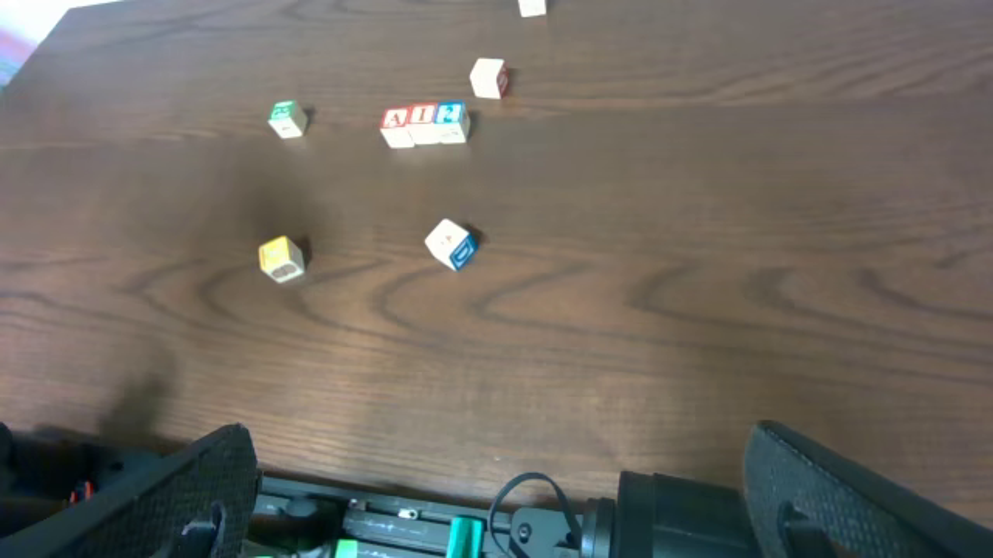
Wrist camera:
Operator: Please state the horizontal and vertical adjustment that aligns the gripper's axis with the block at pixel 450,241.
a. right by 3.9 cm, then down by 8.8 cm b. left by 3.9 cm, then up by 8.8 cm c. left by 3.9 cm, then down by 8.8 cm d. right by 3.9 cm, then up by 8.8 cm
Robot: c
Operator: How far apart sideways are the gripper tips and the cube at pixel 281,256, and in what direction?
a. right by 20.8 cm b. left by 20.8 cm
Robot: b
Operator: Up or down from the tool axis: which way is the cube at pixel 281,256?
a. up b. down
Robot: b
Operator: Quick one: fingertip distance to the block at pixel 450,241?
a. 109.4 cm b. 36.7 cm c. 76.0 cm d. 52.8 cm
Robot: b
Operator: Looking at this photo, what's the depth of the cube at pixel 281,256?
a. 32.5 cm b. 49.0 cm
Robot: b
